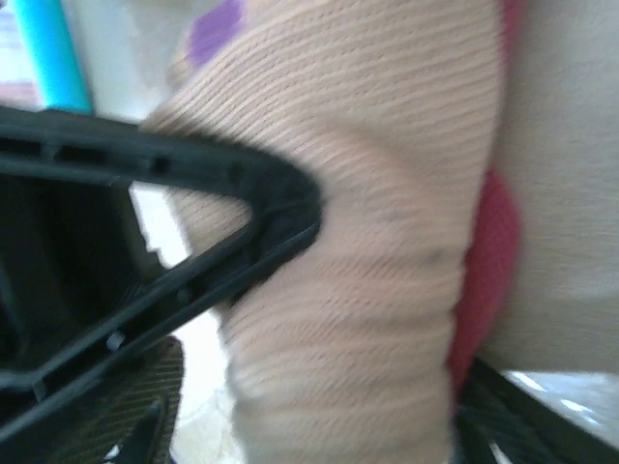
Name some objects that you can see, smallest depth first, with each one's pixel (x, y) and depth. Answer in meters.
red cloth: [489, 263], 0.070 m
clear plastic bag: [589, 401], 0.071 m
blue tube: [43, 24], 0.278 m

